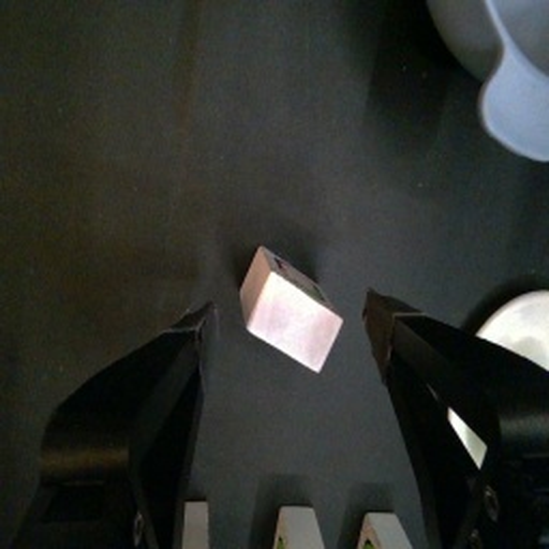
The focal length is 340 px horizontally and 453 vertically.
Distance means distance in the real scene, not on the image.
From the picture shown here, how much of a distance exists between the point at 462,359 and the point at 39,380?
0.585 feet

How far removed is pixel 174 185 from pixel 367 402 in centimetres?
14.4

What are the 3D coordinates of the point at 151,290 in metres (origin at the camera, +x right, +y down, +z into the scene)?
(-0.061, 0.007, 0.164)

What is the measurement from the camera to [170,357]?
0.321 ft

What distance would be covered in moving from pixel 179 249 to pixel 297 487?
5.00 inches

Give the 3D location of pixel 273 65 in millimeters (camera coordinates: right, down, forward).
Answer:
(-1, -75, 161)

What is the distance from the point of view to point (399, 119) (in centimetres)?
17.9

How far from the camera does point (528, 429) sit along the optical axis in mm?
71

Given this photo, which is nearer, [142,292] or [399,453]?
[142,292]

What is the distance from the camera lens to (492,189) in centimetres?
19.9

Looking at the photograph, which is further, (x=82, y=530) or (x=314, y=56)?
(x=314, y=56)

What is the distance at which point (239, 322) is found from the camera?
0.581ft

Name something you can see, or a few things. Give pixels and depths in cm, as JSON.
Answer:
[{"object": "table", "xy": [129, 151], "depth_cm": 15.3}]

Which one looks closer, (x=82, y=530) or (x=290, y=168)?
(x=82, y=530)

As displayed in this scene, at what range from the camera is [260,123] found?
0.537 ft

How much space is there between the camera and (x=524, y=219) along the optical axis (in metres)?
0.208

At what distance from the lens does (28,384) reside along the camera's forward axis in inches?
6.24

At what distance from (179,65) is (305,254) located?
0.298 feet
